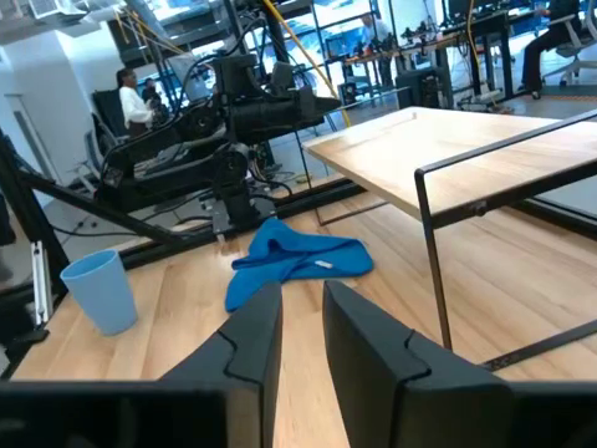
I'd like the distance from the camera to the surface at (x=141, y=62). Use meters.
Roughly 3.886 meters
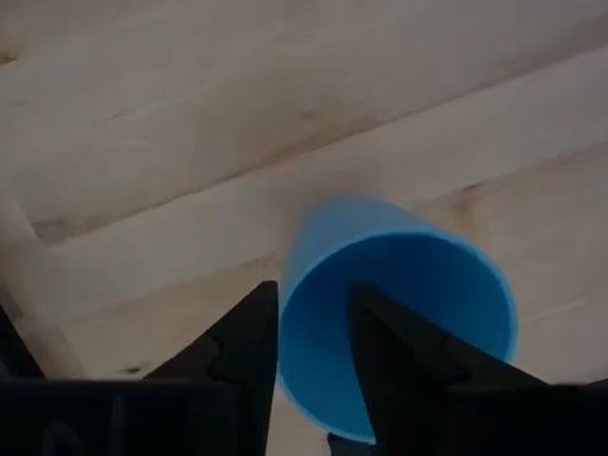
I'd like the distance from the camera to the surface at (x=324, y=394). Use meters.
Roughly 0.149 meters
